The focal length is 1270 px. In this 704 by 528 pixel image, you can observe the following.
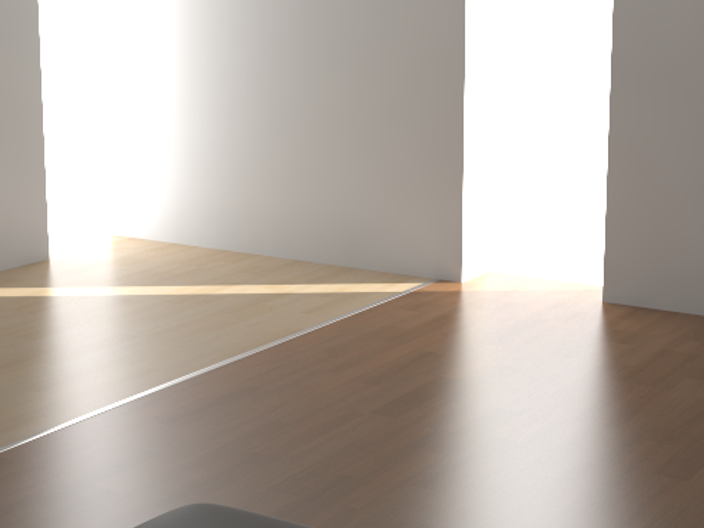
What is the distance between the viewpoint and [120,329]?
5318 mm

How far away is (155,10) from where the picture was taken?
6.92m

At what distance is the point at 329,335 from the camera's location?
5257 mm

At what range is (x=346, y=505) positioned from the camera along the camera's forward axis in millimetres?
3540

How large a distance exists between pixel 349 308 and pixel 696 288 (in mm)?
1487

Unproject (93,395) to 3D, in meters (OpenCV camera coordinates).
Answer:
(-0.92, 0.47, 4.45)

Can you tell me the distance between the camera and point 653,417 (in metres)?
4.31

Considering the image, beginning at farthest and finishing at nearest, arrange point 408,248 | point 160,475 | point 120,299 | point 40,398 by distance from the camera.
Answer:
point 408,248, point 120,299, point 40,398, point 160,475

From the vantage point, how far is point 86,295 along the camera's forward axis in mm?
5918

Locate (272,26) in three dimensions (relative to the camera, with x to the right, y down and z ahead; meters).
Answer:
(-0.41, -1.23, 6.53)

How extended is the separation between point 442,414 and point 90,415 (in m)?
1.18

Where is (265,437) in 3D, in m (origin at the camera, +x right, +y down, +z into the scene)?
(-0.28, 0.55, 4.06)

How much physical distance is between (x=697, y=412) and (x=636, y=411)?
20 centimetres

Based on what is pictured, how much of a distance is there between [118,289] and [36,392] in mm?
1590

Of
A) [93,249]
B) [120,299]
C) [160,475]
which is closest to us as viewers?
[160,475]

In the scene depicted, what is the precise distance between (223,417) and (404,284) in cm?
209

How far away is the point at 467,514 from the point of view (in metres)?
3.50

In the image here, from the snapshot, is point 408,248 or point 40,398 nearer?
point 40,398

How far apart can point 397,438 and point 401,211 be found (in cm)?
239

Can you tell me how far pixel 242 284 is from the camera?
616 cm

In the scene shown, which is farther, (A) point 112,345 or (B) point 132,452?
(A) point 112,345

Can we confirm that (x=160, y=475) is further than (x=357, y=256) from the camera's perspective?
No

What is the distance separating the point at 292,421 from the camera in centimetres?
421
